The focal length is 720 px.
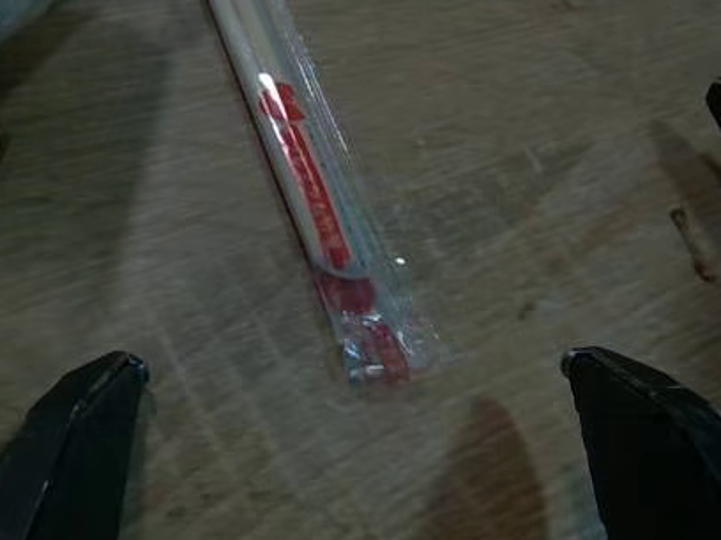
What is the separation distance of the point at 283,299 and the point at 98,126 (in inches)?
2.05

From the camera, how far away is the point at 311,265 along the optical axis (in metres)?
0.13

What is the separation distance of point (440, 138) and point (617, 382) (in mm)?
75

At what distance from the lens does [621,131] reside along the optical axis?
0.555 feet

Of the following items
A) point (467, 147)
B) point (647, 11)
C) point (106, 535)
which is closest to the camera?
point (106, 535)

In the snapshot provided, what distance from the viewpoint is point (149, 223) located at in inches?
5.03

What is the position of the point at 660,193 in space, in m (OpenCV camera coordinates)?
(0.064, -0.016, 0.160)

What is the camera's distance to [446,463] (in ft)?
0.38

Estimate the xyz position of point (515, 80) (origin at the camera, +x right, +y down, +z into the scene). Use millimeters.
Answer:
(36, -44, 172)

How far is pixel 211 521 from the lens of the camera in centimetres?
10.1

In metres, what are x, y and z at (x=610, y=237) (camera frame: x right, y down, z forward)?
(0.050, -0.007, 0.150)

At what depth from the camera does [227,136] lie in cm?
14.4

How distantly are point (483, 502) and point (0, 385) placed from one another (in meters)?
0.08

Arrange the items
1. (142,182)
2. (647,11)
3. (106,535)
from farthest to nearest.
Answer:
(647,11) → (142,182) → (106,535)

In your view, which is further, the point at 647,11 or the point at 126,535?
the point at 647,11

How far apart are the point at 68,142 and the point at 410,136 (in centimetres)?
6.9

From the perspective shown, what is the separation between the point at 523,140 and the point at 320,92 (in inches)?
1.79

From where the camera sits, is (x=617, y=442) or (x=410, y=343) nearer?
(x=617, y=442)

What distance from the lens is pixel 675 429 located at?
83mm

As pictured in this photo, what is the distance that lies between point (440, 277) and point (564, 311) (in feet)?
0.08

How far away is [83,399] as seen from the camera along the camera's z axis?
3.35 inches

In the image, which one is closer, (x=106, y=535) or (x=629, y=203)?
(x=106, y=535)

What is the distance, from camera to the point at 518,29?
183 millimetres
